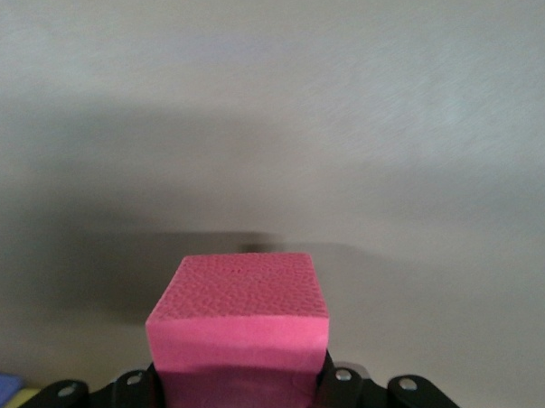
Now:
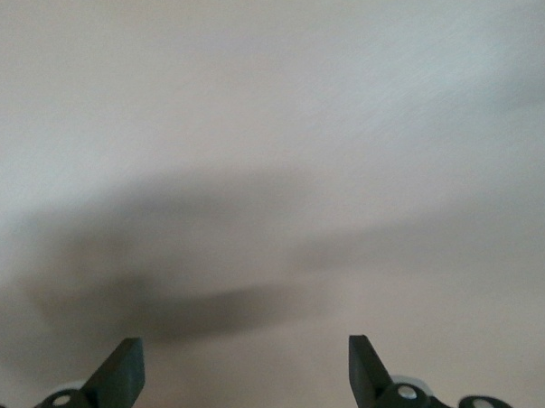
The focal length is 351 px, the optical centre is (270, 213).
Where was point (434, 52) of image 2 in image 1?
out of view
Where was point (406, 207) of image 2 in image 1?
[533, 183]
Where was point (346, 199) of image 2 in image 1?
[473, 144]
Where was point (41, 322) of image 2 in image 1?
[9, 145]
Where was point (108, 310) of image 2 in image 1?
[110, 163]
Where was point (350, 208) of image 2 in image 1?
[472, 157]
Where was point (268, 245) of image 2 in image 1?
[355, 162]
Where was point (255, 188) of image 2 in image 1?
[374, 82]
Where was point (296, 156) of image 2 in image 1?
[444, 64]
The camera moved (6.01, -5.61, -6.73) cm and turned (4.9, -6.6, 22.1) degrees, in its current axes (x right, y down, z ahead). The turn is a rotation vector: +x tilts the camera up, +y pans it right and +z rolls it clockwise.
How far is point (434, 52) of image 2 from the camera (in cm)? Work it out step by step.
In image 1: out of view, so can't triangulate
Estimated depth ~ 23.1 cm
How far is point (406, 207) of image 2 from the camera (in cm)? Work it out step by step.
In image 1: (533, 183)
Lens distortion: small
Without the rotation = (533, 183) rotated by (-4.9, 6.6, -22.1) degrees = (568, 99)
Shift in x = 568 - 406 = 162 px
Pixels from centre = 568 - 270 = 298 px
Depth = (focal length * move right - pixels from centre * move ahead) / shift = (351 * 6.01 - 298 * (-6.73)) / 162 = (2109.51 - (-2005.54)) / 162 = 4115.05 / 162 = 25.4 cm
